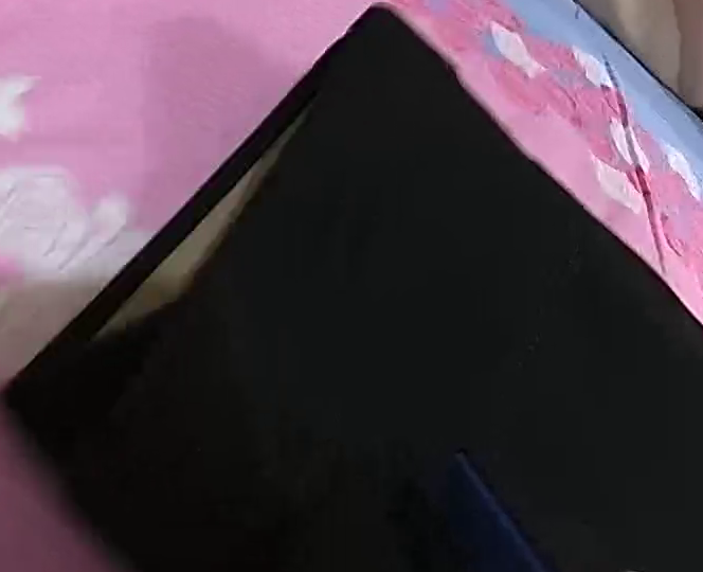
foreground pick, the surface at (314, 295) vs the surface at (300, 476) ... The surface at (300, 476).
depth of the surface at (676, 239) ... 32.7 centimeters.
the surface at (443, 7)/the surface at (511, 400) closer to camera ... The surface at (511, 400).
